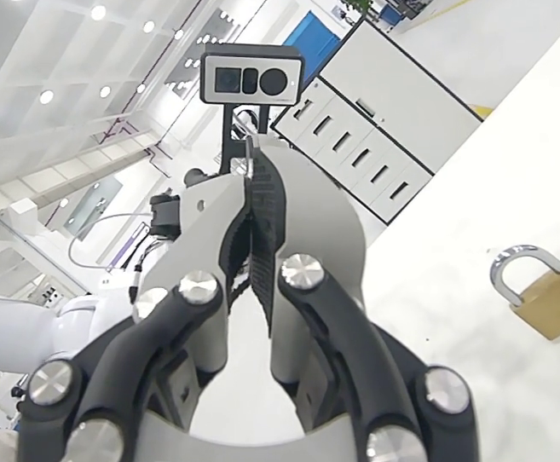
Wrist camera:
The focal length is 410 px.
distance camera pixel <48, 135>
530.0 centimetres

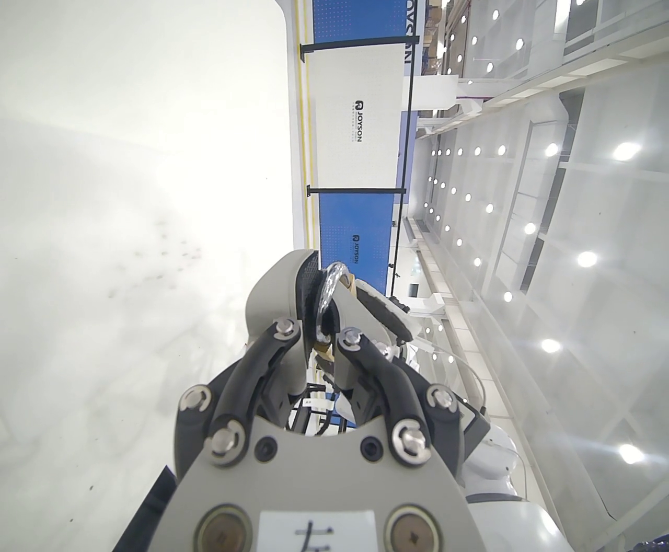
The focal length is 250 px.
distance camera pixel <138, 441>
25.2 centimetres

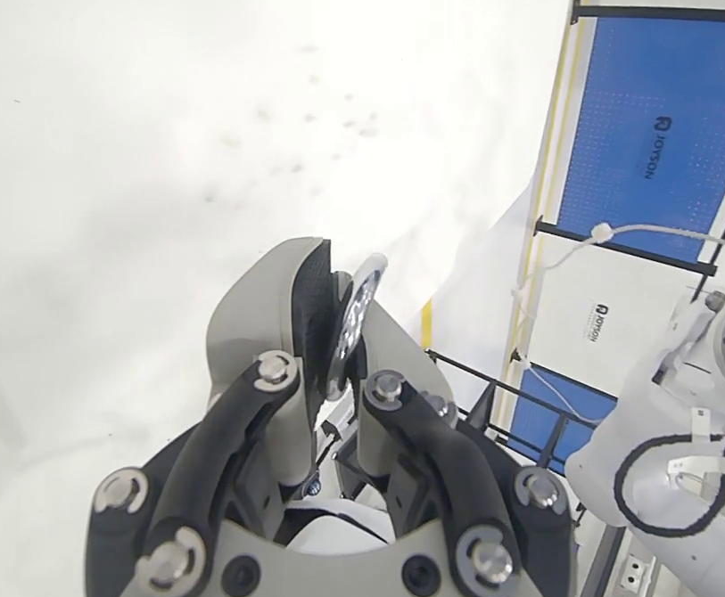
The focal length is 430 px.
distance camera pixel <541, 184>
325.1 centimetres

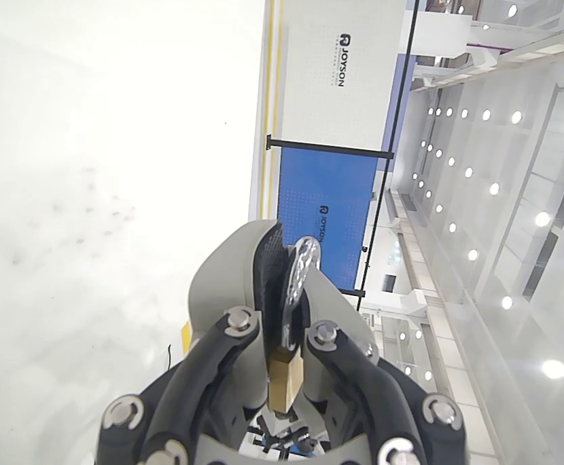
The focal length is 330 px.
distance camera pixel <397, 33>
261.5 centimetres

